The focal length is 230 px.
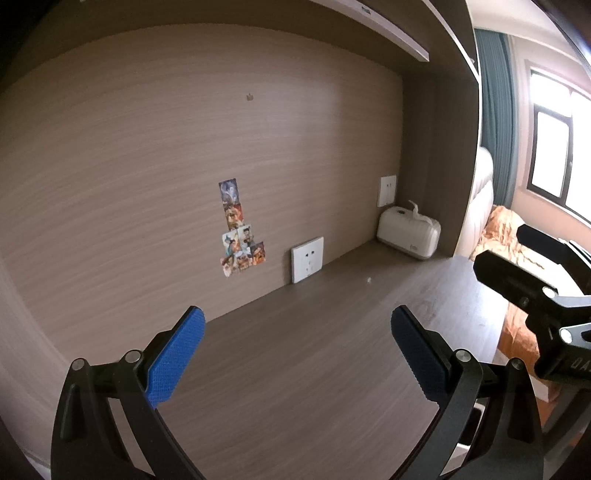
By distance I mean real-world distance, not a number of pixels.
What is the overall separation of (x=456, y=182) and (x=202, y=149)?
58.7cm

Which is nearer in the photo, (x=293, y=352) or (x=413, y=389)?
(x=413, y=389)

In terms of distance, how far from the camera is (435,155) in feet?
1.62

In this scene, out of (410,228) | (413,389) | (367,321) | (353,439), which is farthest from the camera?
(410,228)

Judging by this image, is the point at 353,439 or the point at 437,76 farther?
the point at 437,76

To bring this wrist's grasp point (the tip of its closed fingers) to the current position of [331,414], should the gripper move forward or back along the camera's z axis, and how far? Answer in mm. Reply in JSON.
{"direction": "forward", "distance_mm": 111}

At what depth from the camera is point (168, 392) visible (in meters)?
0.07

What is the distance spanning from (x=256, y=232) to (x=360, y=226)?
307mm

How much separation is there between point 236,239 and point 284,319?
16.7 centimetres

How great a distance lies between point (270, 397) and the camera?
0.27 meters

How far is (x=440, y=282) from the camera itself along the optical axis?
46.1cm

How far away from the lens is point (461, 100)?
0.36 meters

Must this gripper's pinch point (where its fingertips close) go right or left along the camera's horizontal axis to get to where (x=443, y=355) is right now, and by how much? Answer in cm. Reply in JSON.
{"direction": "right", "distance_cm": 5.6}

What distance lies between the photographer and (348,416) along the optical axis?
236mm

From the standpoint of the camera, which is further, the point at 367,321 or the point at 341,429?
the point at 367,321

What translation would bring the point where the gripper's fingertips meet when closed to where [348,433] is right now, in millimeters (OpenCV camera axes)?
(69, 204, 84)

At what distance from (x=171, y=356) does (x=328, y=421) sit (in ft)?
0.86

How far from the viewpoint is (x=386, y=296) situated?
1.439ft

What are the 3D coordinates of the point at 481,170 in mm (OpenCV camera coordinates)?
(974, -404, 839)

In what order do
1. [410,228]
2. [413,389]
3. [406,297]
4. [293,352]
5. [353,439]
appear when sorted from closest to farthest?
[353,439], [413,389], [293,352], [406,297], [410,228]

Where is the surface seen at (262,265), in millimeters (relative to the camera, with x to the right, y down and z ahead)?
(-61, 34, 424)

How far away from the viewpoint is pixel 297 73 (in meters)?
0.30

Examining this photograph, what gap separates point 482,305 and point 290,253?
457mm

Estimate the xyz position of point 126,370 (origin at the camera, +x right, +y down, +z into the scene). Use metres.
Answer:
(-0.059, 0.043, 0.055)

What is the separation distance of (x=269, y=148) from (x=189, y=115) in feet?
0.45

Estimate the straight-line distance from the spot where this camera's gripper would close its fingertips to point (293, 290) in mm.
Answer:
342

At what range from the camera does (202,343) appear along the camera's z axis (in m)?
0.35
